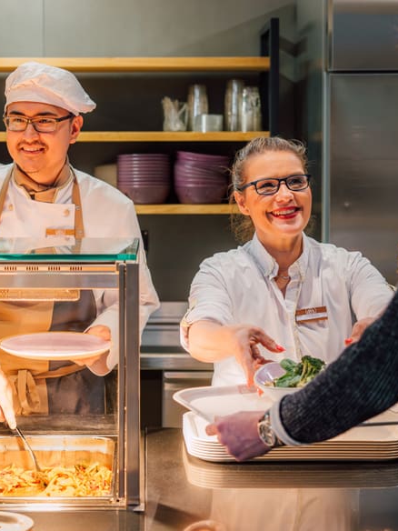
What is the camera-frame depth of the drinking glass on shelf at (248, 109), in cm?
359.8
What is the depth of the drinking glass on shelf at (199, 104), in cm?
363.1
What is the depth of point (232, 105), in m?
3.611
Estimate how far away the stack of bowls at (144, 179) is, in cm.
356.8
